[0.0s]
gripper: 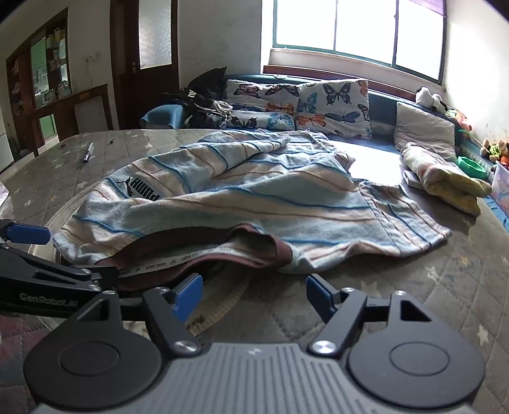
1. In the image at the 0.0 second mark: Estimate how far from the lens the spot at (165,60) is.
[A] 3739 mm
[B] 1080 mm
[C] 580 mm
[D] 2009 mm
D
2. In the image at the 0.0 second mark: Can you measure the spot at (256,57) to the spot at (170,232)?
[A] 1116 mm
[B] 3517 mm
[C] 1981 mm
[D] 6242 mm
C
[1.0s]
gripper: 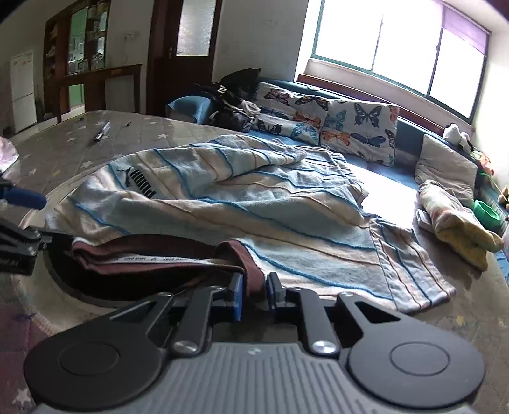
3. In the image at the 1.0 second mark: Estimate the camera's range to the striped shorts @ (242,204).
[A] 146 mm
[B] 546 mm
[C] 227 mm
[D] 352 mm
C
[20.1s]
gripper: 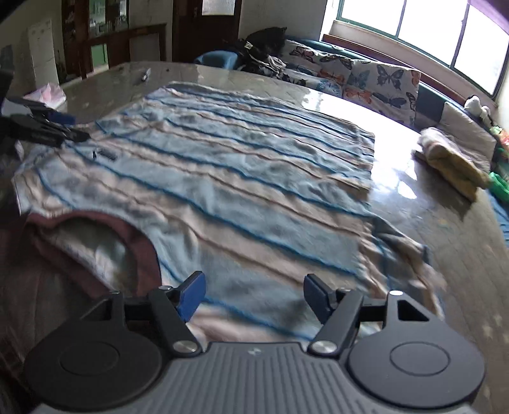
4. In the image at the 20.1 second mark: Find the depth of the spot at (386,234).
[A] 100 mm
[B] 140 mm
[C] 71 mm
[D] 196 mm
D
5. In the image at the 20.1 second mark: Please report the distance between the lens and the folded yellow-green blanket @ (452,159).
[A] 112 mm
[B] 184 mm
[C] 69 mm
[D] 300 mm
D
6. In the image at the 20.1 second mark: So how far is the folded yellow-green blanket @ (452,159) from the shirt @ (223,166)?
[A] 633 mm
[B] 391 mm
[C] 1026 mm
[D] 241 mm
B
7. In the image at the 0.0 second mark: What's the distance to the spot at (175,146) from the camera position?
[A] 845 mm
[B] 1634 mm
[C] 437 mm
C
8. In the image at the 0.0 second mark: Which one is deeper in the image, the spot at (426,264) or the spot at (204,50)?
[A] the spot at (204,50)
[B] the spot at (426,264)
A
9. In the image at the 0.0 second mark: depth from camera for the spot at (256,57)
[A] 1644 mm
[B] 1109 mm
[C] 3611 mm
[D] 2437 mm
A
